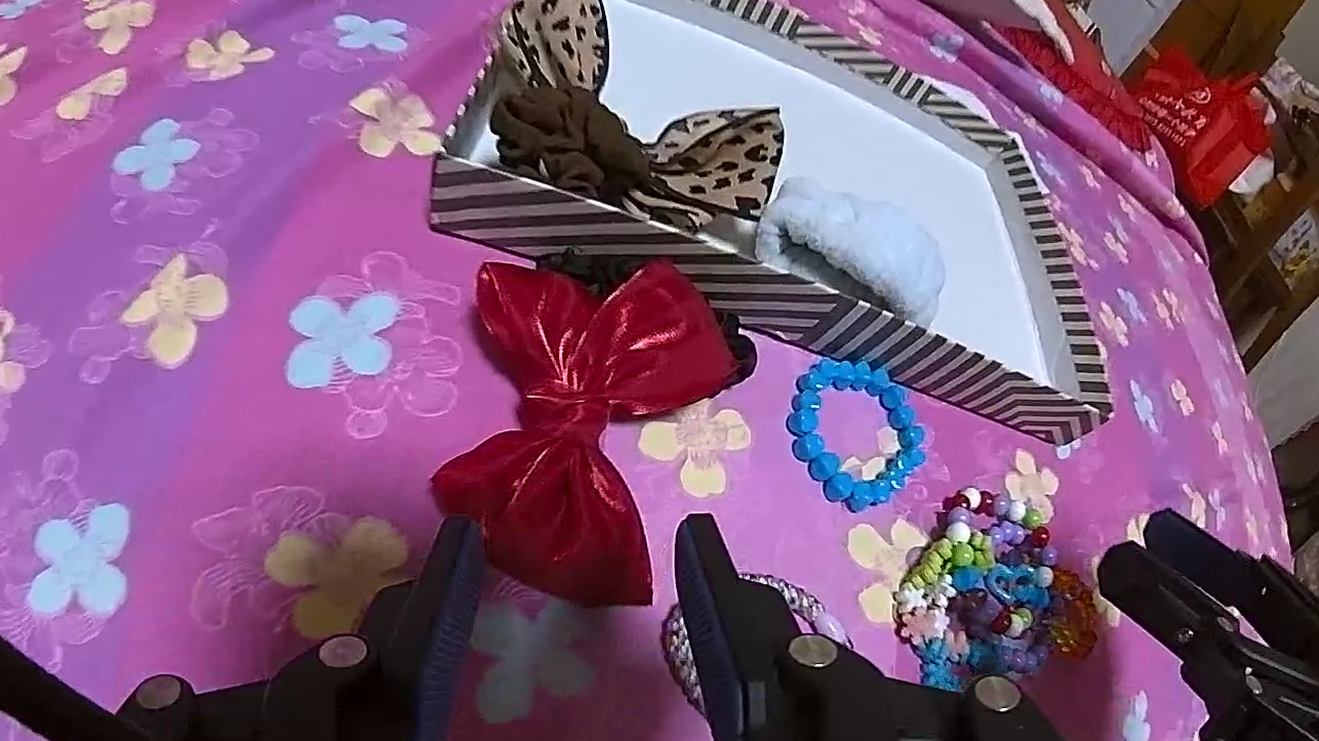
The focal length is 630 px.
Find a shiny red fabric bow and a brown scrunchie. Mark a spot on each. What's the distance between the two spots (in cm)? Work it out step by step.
Shiny red fabric bow: pixel (556, 512), depth ≈ 17.1 cm
Brown scrunchie: pixel (561, 137), depth ≈ 21.4 cm
Difference across the image ≈ 12.2 cm
Depth difference = 21.4 - 17.1 = 4.3 cm
Total distance = sqrt(difference across the image^2 + depth difference^2) = sqrt(12.2^2 + 4.3^2) = 12.9 cm
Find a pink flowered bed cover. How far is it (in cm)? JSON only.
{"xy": [162, 373], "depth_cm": 16.7}
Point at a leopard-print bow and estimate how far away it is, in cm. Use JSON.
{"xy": [715, 161], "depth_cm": 24.1}
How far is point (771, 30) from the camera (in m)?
0.335
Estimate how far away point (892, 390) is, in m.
0.234
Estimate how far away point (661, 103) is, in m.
0.292
